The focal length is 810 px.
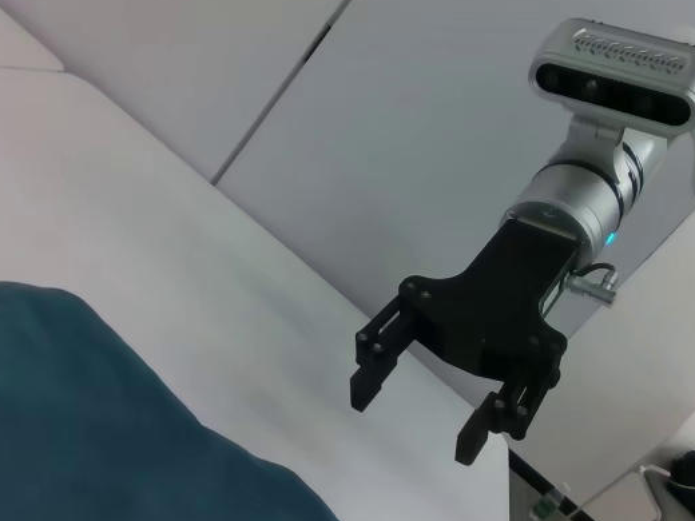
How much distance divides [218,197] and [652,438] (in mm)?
1998

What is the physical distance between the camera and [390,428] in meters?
0.64

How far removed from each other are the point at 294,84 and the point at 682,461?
6.678 ft

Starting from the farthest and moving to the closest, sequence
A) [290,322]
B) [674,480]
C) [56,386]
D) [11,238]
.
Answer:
[674,480] > [290,322] > [11,238] > [56,386]

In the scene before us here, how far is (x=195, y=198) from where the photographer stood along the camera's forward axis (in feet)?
2.53

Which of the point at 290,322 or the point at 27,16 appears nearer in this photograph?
the point at 290,322

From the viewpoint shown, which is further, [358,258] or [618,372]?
[618,372]

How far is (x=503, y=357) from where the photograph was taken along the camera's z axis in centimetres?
40.8

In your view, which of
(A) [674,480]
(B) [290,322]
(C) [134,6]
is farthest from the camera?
(A) [674,480]

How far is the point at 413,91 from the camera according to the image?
784mm

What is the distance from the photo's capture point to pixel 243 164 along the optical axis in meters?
0.83

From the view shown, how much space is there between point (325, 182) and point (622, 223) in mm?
291

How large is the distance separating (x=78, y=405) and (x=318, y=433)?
0.20 m

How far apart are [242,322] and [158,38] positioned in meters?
0.36

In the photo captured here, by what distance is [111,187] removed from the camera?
26.05 inches

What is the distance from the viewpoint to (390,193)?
80.8cm

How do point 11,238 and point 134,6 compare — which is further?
point 134,6

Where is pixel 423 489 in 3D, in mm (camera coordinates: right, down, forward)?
(55, 167, 588)

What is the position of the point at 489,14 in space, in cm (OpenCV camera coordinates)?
(13.0, -22.6, 75.6)

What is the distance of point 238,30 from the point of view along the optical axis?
0.81 m

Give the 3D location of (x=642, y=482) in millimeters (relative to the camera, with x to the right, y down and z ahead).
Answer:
(894, 677, 2461)

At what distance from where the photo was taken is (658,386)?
2.37 metres

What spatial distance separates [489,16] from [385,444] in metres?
0.40
